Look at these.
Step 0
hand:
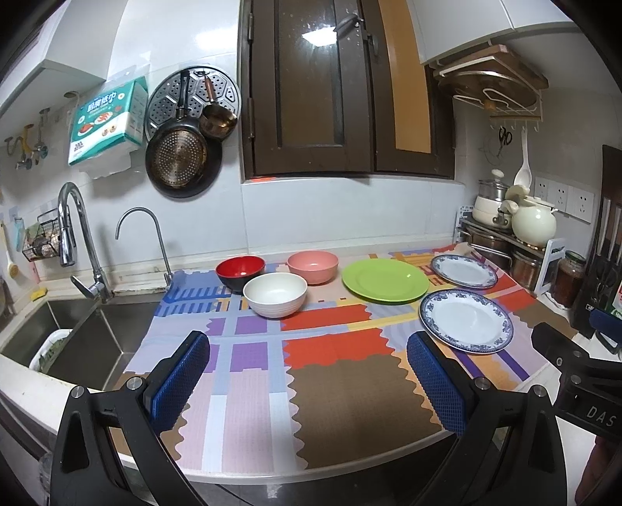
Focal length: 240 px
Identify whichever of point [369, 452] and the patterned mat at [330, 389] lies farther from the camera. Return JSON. {"estimate": "patterned mat at [330, 389]"}
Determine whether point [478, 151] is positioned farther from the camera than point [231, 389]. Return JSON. {"estimate": true}
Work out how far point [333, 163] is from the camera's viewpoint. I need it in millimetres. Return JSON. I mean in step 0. {"estimate_mm": 590}
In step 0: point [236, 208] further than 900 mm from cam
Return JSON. {"estimate": false}
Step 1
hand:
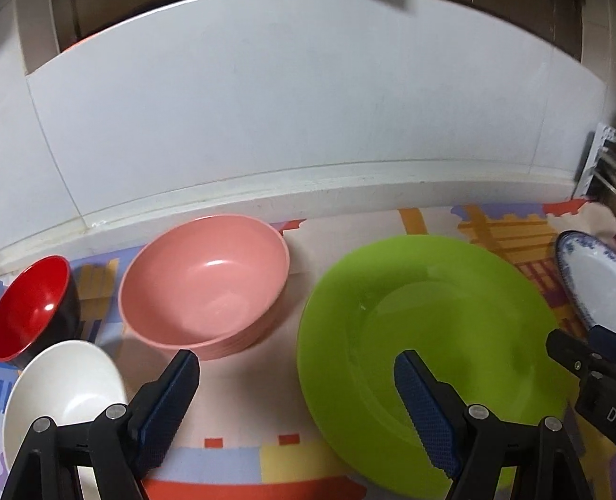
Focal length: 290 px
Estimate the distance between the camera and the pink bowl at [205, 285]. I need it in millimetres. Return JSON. {"estimate_mm": 224}
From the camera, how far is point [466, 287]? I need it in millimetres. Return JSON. {"estimate_mm": 217}
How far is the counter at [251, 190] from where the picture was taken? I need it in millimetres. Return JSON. {"estimate_mm": 275}
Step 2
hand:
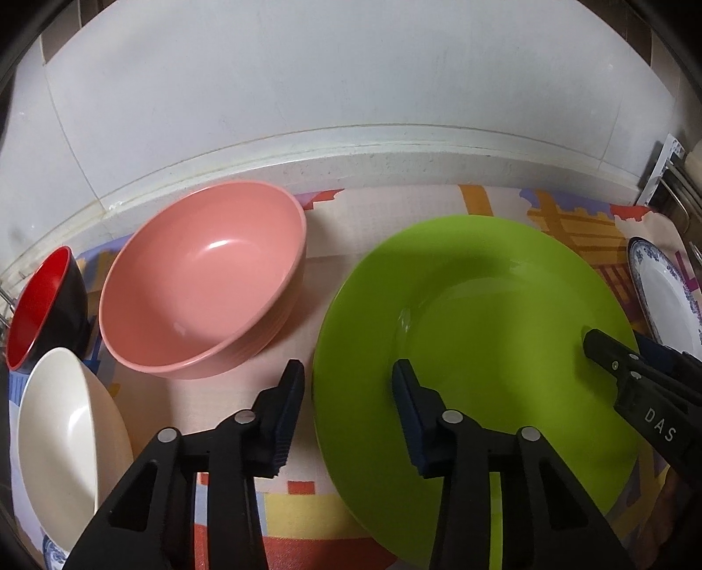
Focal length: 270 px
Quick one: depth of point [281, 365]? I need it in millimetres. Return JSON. {"estimate_mm": 135}
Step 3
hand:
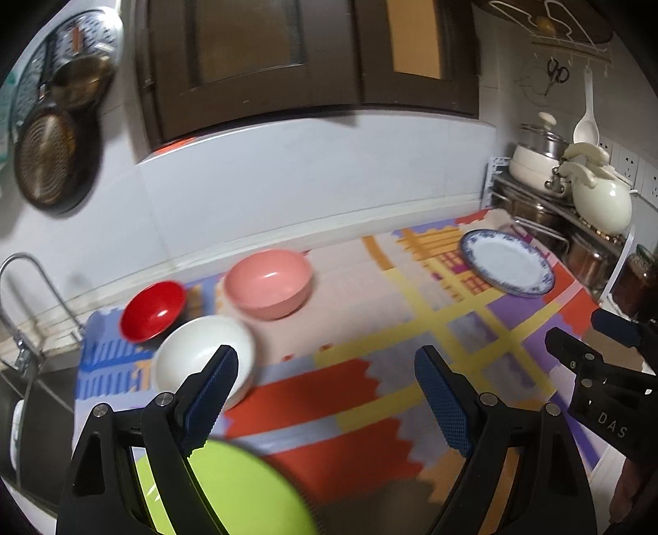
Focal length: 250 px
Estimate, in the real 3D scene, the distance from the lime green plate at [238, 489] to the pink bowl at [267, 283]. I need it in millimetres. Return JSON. {"estimate_mm": 285}
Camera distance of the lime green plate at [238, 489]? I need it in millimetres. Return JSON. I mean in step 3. {"estimate_mm": 155}
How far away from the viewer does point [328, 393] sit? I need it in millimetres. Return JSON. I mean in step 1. {"estimate_mm": 154}
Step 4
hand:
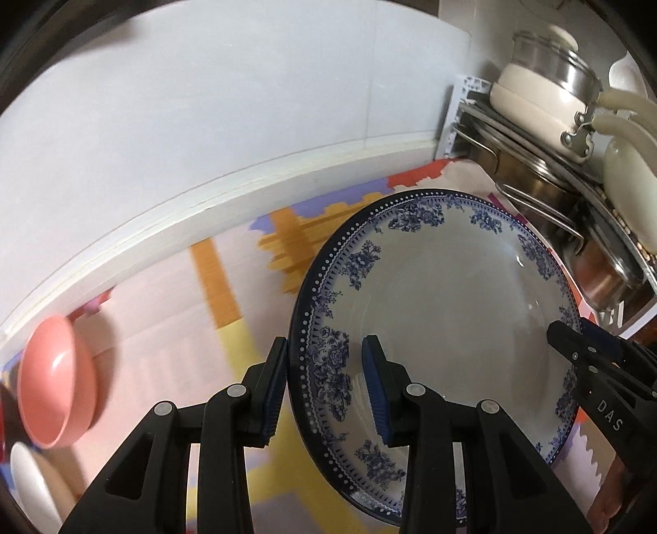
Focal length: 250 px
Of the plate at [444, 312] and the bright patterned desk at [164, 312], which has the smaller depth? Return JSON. {"estimate": "plate"}
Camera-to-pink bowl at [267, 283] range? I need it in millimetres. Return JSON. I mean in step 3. {"estimate_mm": 377}
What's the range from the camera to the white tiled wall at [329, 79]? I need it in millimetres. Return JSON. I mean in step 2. {"estimate_mm": 142}
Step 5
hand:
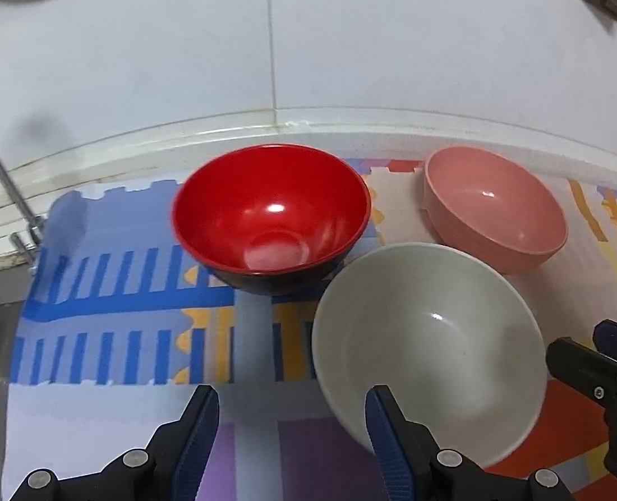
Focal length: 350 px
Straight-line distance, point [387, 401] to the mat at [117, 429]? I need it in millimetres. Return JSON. {"estimate_mm": 163}
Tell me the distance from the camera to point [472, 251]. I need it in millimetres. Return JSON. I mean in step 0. {"estimate_mm": 639}
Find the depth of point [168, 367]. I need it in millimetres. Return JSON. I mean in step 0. {"estimate_mm": 75}
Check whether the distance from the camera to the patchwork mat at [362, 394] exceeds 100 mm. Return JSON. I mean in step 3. {"estimate": true}
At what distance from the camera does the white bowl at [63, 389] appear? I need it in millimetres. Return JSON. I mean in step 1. {"estimate_mm": 135}
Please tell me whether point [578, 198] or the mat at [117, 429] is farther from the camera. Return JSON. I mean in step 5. {"estimate": "point [578, 198]"}
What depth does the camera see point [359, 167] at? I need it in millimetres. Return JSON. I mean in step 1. {"estimate_mm": 280}
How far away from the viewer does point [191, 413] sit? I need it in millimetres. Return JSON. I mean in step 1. {"estimate_mm": 158}
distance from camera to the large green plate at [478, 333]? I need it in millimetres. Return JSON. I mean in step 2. {"estimate_mm": 135}
